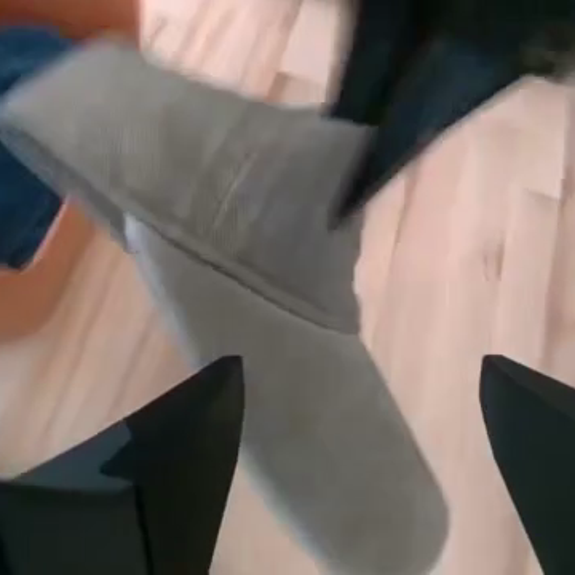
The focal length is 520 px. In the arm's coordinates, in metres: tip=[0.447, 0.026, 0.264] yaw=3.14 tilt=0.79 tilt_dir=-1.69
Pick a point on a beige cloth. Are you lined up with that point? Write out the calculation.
Beige cloth: at (206, 170)
Where the gripper would land, going straight down: (343, 414)
Offset right in the image ≈ -0.037 m
Offset up in the image ≈ 0.045 m
Image right, in the arm's axes = (cos(yaw), sin(yaw)) = (cos(3.14), sin(3.14)) = (-1.000, 0.002)
Image up, in the arm's axes = (-sin(yaw), cos(yaw)) = (-0.002, -1.000)
Move = offset right * image right + offset up * image up = -0.037 * (-1.000, 0.002) + 0.045 * (-0.002, -1.000) = (0.037, -0.045) m
Target = tip + move = (0.447, 0.026) + (0.037, -0.045) = (0.484, -0.019) m
Distance to move = sqrt(0.037^2 + (-0.045)^2) = 0.058 m
Lined up (within 0.02 m)? 0.058 >= 0.02, so no
